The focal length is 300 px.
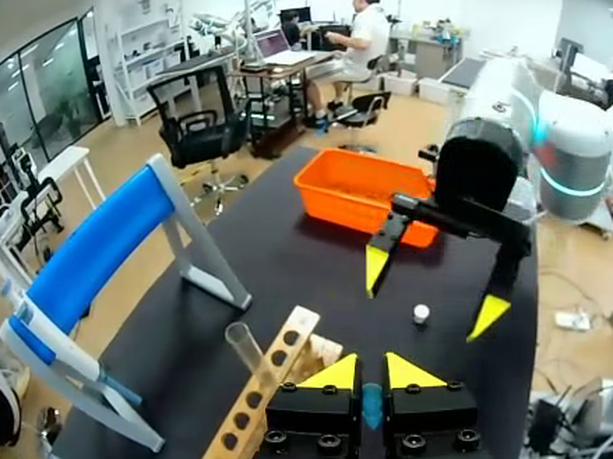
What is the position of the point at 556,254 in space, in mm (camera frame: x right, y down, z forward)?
(1517, 139, 1345)

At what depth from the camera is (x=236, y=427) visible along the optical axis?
27.3cm

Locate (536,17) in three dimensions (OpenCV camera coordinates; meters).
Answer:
(3.224, -3.437, 2.617)

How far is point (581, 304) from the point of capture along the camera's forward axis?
107.1 cm

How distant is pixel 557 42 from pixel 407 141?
3615mm

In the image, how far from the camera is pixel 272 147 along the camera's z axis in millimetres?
2474

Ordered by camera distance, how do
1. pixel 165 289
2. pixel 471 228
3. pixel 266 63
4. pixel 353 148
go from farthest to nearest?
pixel 353 148 > pixel 266 63 > pixel 165 289 > pixel 471 228

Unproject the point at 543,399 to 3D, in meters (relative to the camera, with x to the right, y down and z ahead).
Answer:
(0.883, 0.671, 0.729)

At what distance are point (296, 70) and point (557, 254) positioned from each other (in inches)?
82.31

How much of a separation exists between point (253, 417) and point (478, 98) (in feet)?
1.448

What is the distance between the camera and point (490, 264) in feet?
1.593

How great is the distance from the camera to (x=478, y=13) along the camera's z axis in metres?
3.129

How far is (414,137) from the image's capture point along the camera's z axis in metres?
2.486

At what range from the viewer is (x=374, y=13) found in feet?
6.438

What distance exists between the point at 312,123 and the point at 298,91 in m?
0.356

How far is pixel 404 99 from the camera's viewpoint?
3.185 meters

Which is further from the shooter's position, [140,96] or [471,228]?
[140,96]

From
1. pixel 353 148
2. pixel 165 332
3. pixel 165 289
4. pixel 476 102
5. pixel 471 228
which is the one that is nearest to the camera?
pixel 471 228

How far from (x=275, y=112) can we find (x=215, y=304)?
96.44 inches

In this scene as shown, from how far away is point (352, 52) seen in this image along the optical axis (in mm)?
2156

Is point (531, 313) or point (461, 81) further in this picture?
point (461, 81)

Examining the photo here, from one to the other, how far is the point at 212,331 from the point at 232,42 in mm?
2648

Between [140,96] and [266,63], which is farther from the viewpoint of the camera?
[140,96]
